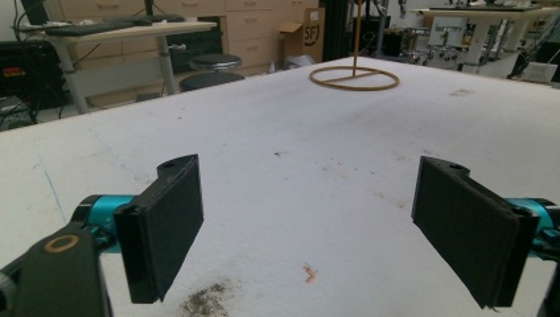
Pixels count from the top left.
Of the spot at pixel (491, 103) and the spot at pixel (484, 82), the camera is farther from the spot at pixel (484, 82).
Of the spot at pixel (168, 145) and the spot at pixel (258, 297), the camera is farther from the spot at pixel (168, 145).
Of the spot at pixel (138, 75) and the spot at pixel (528, 132), the camera is farther from the spot at pixel (138, 75).
The distance from the camera to the spot at pixel (428, 285) is 15 cm.
